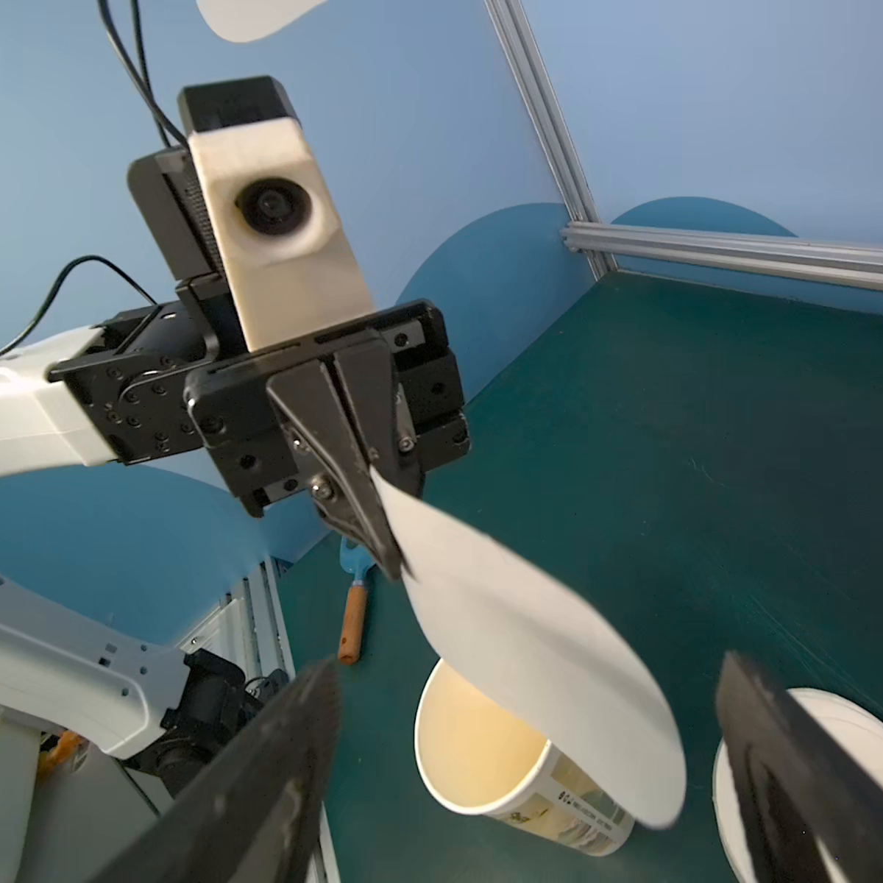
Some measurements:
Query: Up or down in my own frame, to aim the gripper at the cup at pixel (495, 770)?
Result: Down.
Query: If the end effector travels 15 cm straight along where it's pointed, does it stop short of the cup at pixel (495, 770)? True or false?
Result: False.
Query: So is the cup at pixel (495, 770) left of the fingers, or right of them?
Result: Left.
